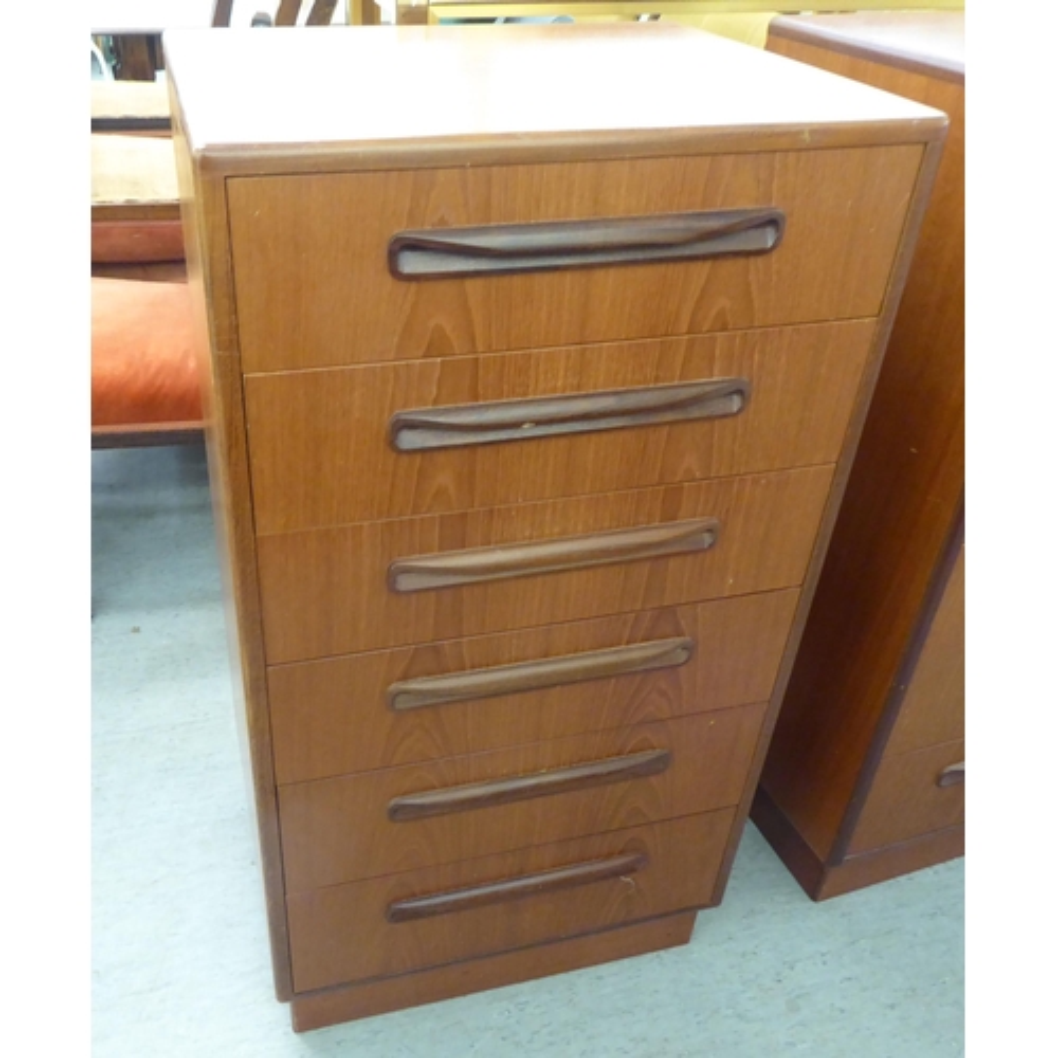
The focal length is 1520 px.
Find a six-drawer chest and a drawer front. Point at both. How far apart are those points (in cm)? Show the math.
Six-drawer chest: pixel (521, 464), depth: about 129.5 cm
Drawer front: pixel (417, 318), depth: about 118.8 cm
Difference in the image plane: about 13.6 cm
Depth difference = 129.5 - 118.8 = 10.7 cm
Straight-line distance = sqrt(difference in the image plane^2 + depth difference^2) = sqrt(13.6^2 + 10.7^2) = 17.3 cm
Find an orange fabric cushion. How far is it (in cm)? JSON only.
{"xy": [142, 354], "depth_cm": 211.9}
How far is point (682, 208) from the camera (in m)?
1.202
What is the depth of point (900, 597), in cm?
163.8
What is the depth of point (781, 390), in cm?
133.2
